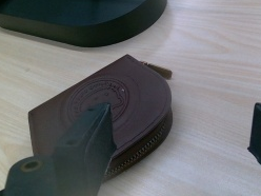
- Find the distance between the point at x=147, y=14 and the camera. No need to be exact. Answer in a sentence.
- From where the picture was taken, the point at x=147, y=14 is about 258 millimeters away.
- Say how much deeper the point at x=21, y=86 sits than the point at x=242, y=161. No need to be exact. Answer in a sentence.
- The additional distance from the camera to the point at x=21, y=86, beyond the point at x=242, y=161, is 118 millimeters.
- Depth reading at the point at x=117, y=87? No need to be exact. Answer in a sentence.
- In camera coordinates, the point at x=117, y=87 has a depth of 184 millimeters.
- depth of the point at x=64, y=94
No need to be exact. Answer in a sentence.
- The photo places the point at x=64, y=94 at a depth of 197 millimeters.
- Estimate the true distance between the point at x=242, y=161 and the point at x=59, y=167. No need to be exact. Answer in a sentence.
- The straight-line distance between the point at x=242, y=161 and the point at x=59, y=167 is 124 millimeters.
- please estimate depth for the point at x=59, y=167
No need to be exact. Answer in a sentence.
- From the viewpoint of this photo, the point at x=59, y=167 is 71 millimeters away.
